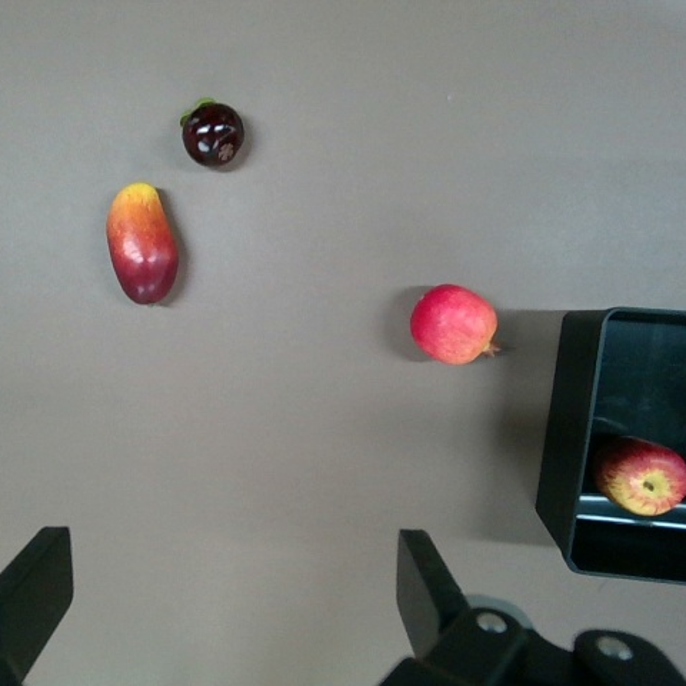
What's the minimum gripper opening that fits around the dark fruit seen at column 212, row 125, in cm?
It measures about 5.9 cm.
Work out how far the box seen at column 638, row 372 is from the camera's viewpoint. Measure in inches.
Estimated at 22.2 in.
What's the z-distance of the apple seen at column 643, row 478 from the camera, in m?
0.512 m or so.
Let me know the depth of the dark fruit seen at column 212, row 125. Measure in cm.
52.7 cm, roughly.
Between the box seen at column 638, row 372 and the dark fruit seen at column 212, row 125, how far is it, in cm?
Close to 49.5 cm.
